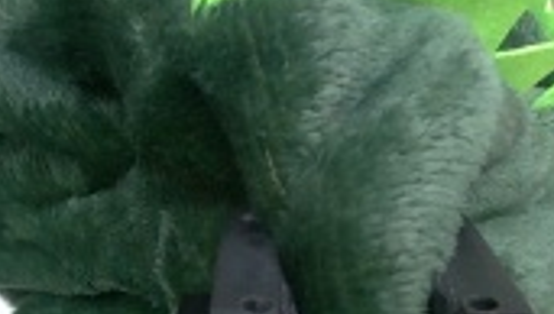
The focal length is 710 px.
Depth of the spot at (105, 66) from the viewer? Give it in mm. 120 millimeters
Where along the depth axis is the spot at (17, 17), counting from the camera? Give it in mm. 119 millimeters
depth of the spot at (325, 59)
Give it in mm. 86 millimeters
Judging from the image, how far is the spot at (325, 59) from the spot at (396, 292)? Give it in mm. 29 millimeters
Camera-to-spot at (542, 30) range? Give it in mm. 133 millimeters
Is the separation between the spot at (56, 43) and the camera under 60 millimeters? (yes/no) No
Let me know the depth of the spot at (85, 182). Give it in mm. 142 millimeters
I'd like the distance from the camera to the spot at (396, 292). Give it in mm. 76 millimeters
